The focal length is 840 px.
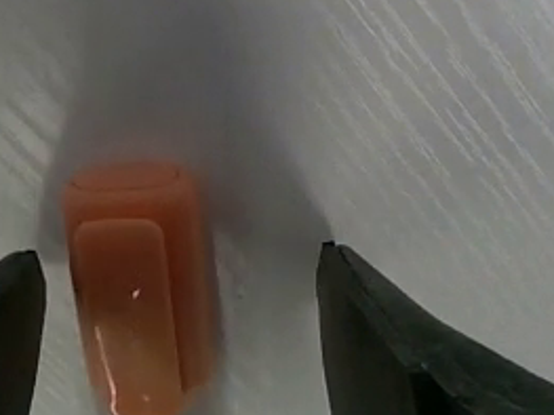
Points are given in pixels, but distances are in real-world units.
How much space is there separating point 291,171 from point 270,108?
0.040 ft

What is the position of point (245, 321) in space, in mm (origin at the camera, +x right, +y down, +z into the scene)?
(-6, 21, 159)

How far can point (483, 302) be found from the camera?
0.513 feet

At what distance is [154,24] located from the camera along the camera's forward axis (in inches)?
5.21

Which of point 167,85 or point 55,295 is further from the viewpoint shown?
point 55,295

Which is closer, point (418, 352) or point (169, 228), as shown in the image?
point (418, 352)

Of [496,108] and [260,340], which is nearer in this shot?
[496,108]

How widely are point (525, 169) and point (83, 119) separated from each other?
7.5 centimetres

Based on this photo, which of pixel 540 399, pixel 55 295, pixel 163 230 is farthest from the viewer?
pixel 55 295

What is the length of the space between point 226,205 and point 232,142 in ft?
0.040

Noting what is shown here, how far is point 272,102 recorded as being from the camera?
0.139m

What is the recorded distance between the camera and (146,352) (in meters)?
0.143

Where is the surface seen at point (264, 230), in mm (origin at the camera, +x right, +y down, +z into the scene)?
(-3, 4, 150)

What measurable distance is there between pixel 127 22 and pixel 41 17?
14 millimetres

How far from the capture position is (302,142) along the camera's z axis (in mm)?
142

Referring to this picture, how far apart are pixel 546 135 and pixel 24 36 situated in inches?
3.46

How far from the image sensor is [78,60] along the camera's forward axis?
5.33 inches

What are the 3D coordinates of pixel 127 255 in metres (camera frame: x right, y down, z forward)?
(-0.024, 0.008, 0.134)

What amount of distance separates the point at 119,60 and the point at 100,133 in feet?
0.045

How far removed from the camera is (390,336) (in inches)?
4.01

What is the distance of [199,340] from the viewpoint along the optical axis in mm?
147

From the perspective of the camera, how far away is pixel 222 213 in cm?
14.8

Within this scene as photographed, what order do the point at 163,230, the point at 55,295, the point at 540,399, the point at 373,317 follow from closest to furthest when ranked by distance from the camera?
the point at 540,399, the point at 373,317, the point at 163,230, the point at 55,295
